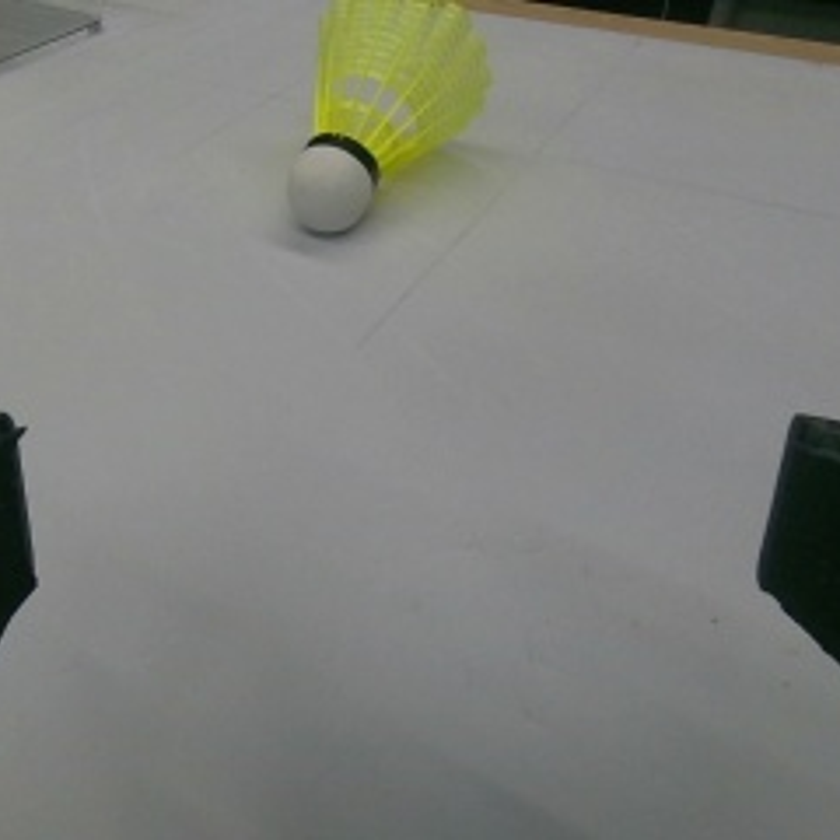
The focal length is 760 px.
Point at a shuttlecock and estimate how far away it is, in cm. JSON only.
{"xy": [400, 50], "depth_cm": 24.2}
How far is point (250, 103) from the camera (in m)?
0.328
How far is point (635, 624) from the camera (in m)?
0.144
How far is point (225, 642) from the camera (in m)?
0.144
